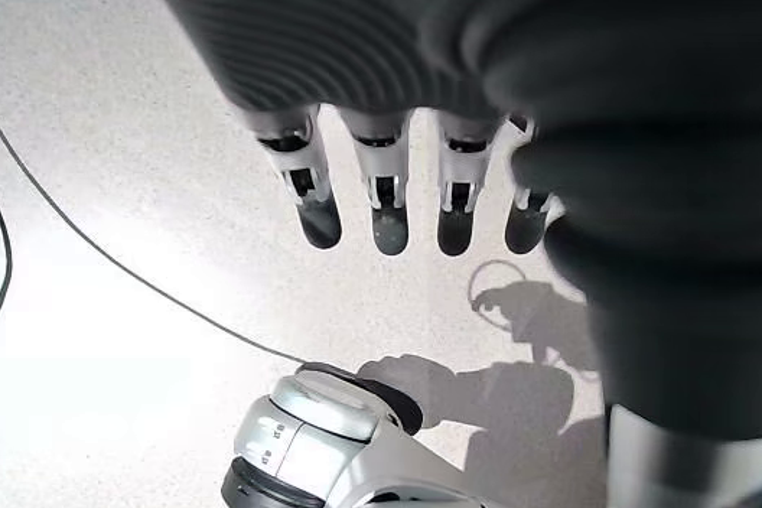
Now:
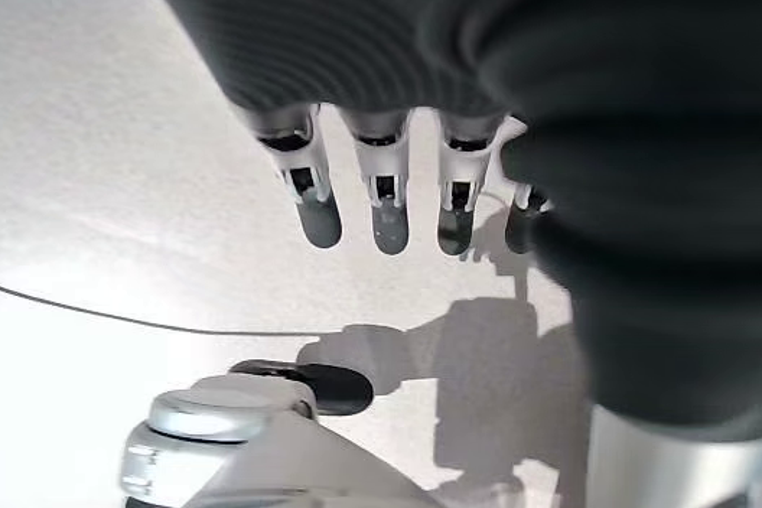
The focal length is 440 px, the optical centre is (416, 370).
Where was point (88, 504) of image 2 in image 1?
[141, 460]
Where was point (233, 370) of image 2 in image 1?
[302, 368]
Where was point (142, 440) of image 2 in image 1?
[266, 413]
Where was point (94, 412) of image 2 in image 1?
[172, 376]
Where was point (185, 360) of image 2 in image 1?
[264, 349]
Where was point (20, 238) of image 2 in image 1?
[157, 209]
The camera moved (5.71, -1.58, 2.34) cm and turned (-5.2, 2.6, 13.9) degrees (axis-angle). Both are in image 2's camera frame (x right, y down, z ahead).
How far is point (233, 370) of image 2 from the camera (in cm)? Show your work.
Match in image 1: (302, 368)
Lens distortion: small
Corrected for the turn = (302, 368) rotated by (5.2, -2.6, -13.9) degrees = (278, 358)
Parallax in x = 278 - 233 = 45 px
Pixels from centre = 278 - 416 = -138 px
Depth = (focal length * move right - pixels from centre * move ahead) / parallax = (440 * 5.71 - (-138) * 2.34) / 45 = (2512.4 - (-322.92)) / 45 = 2835.32 / 45 = 63.0 cm
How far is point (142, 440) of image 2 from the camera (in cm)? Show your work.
Match in image 1: (266, 413)
Lens distortion: small
Corrected for the turn = (266, 413) rotated by (5.2, -2.6, -13.9) degrees = (255, 411)
Parallax in x = 255 - 142 = 113 px
Pixels from centre = 255 - 416 = -161 px
Depth = (focal length * move right - pixels from centre * move ahead) / parallax = (440 * 5.71 - (-161) * 2.34) / 113 = (2512.4 - (-376.74)) / 113 = 2889.14 / 113 = 25.6 cm
